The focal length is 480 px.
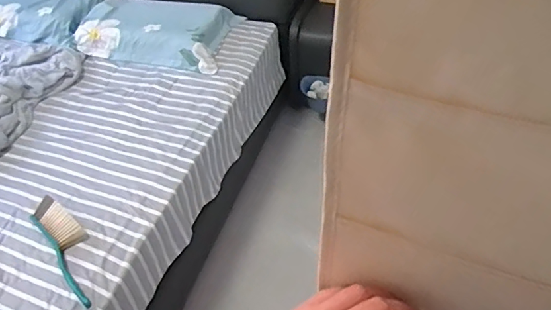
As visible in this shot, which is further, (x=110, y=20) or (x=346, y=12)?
(x=110, y=20)

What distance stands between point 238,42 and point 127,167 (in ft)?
2.46

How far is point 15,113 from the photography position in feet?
5.60

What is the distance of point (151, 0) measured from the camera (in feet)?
6.93

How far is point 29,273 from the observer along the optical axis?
1.26 meters

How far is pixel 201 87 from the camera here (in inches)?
70.22

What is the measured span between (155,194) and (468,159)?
4.128 ft

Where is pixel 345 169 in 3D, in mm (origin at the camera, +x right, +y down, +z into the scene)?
(43, 9, 298)

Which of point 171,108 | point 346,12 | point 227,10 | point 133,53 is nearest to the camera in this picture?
point 346,12

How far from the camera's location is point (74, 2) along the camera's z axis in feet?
6.77

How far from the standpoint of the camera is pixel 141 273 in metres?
1.34

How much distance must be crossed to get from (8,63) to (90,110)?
534 millimetres

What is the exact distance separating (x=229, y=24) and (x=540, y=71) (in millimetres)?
1904

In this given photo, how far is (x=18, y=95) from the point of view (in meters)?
1.78

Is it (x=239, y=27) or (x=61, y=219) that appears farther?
(x=239, y=27)

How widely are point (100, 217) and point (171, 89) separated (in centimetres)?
64.5

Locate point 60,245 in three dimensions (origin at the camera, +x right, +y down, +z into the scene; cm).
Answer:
(-59.6, 24.8, 130.1)

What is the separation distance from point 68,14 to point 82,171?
910 millimetres

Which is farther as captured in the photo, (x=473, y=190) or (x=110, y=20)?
(x=110, y=20)

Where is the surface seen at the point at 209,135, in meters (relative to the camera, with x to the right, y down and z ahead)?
(-0.227, -0.068, 1.600)

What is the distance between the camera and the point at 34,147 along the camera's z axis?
64.41 inches

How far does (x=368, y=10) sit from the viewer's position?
213 millimetres

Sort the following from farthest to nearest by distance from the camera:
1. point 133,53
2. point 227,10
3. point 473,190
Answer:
point 227,10 → point 133,53 → point 473,190
